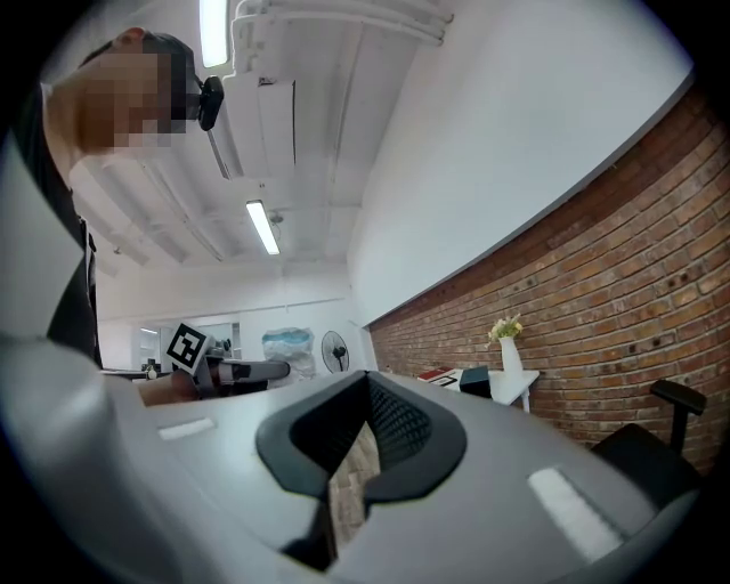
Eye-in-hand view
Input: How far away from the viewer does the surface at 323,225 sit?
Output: Roughly 279.8cm from the viewpoint.
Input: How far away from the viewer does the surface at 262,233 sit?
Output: Roughly 223.6cm from the viewpoint.
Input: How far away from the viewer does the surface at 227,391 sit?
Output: Roughly 21.2cm from the viewpoint.
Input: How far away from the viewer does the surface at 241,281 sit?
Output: Roughly 326.3cm from the viewpoint.
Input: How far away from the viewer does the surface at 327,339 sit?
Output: Roughly 301.8cm from the viewpoint.
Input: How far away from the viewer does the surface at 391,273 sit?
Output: Roughly 183.4cm from the viewpoint.
